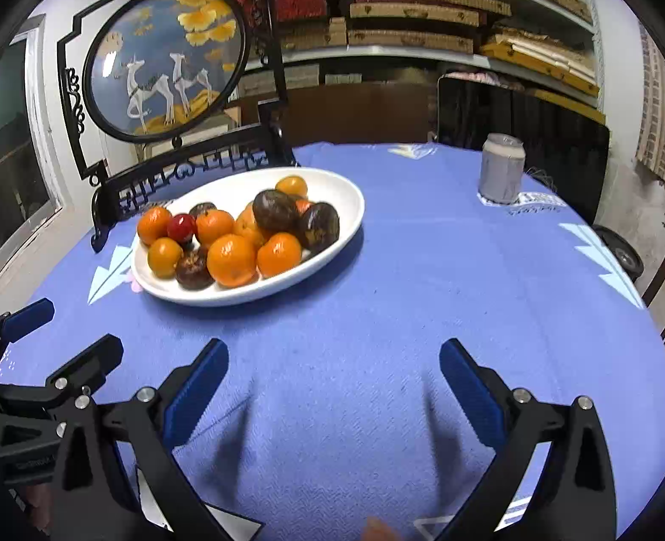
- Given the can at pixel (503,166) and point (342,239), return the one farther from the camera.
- The can at pixel (503,166)
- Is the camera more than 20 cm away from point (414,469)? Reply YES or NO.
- NO
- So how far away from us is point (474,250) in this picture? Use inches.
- About 9.1 in
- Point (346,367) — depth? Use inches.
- About 6.1 in
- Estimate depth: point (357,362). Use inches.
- About 6.2 in
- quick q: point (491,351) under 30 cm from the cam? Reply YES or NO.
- YES
